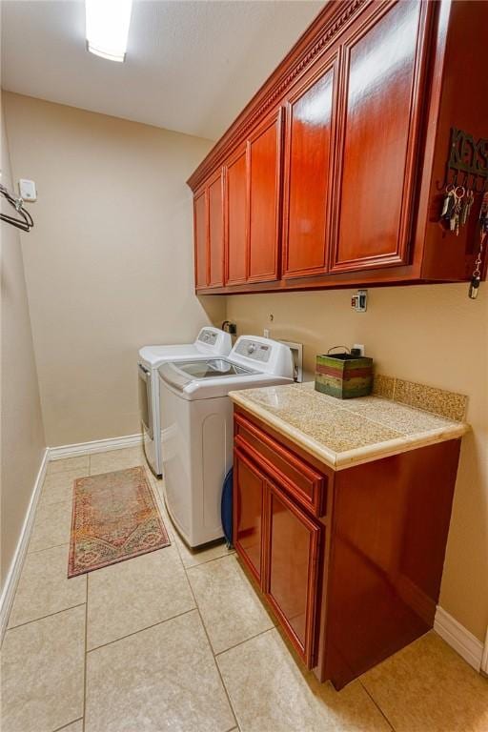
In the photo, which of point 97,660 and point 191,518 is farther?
point 191,518

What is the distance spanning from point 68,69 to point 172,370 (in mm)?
1924

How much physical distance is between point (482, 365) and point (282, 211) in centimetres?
108

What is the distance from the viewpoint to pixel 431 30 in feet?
2.70

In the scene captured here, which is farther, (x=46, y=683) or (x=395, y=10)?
(x=46, y=683)

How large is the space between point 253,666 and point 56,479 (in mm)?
1896

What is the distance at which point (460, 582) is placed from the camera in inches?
46.9

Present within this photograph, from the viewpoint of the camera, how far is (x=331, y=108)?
45.9 inches

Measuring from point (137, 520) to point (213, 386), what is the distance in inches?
42.1

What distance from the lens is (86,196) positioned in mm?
2436

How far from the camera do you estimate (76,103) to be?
2240mm

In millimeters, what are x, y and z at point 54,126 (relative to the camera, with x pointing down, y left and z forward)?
(-1728, 1364, 2266)

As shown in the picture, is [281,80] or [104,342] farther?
[104,342]

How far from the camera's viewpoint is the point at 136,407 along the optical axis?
9.37 feet

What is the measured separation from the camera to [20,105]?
215 centimetres

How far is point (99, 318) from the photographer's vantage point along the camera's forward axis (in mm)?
2617

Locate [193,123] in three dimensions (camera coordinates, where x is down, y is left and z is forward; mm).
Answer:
(-1914, 395, 2480)

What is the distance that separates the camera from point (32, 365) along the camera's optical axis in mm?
2340

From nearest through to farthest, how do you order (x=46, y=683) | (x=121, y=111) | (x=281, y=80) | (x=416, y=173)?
1. (x=416, y=173)
2. (x=46, y=683)
3. (x=281, y=80)
4. (x=121, y=111)

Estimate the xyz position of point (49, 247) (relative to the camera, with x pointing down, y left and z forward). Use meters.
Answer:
(-0.90, 1.47, 2.38)

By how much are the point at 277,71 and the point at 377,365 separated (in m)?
1.41

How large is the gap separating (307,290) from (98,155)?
201 centimetres

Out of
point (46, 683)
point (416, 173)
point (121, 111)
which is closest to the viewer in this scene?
point (416, 173)
